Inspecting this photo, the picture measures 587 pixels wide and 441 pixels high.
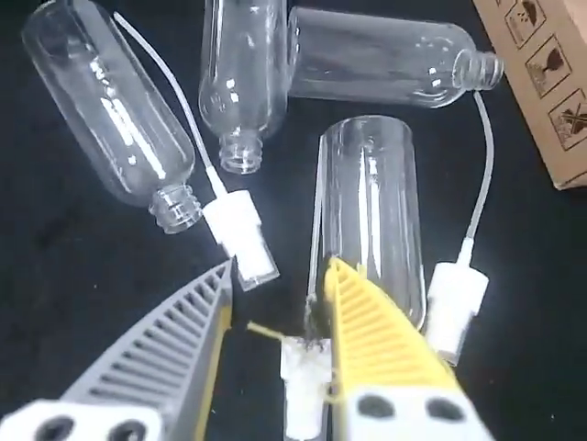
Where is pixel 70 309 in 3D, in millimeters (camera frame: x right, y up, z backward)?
(-114, -44, -213)

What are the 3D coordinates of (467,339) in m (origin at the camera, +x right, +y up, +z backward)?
(0.086, -0.057, -0.205)

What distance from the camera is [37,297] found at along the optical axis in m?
0.215

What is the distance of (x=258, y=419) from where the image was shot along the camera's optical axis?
0.190 meters

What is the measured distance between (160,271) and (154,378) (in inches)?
5.53

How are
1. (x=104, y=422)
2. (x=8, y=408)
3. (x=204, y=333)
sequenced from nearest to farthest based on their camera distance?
(x=104, y=422), (x=204, y=333), (x=8, y=408)

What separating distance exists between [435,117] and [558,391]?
0.163m

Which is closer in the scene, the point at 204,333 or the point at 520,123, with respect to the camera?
the point at 204,333

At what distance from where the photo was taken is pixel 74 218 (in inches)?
9.07

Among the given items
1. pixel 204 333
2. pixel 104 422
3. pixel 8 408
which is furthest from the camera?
pixel 8 408

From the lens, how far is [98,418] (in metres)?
0.071

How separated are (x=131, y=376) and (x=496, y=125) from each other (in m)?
0.258

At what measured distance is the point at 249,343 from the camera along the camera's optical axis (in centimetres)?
20.4

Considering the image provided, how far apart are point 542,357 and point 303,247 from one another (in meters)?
0.129

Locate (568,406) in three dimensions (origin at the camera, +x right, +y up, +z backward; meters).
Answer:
(0.128, -0.085, -0.192)

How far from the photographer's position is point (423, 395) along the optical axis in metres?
0.080

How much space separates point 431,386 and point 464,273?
0.125 metres

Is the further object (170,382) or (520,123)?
(520,123)

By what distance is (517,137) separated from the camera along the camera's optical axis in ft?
0.853

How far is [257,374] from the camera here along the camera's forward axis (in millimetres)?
198

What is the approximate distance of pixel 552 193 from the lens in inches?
9.59

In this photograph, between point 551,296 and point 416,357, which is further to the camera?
point 551,296

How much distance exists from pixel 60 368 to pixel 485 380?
20.5cm
